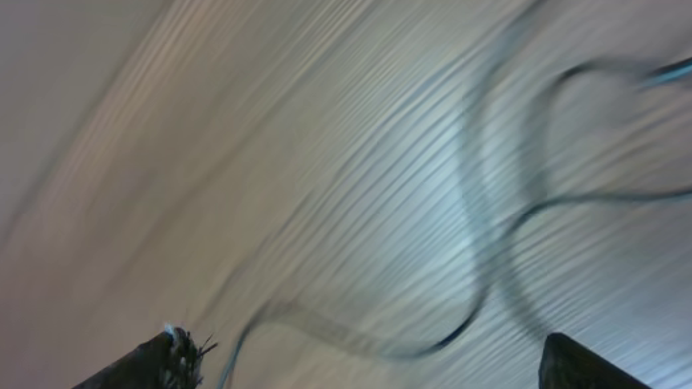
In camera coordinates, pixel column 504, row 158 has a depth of 336 mm.
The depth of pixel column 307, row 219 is 410 mm.
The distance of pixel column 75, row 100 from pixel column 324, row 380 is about 407 mm.
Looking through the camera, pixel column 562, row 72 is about 315 mm away.
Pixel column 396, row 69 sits 365 mm from the camera.
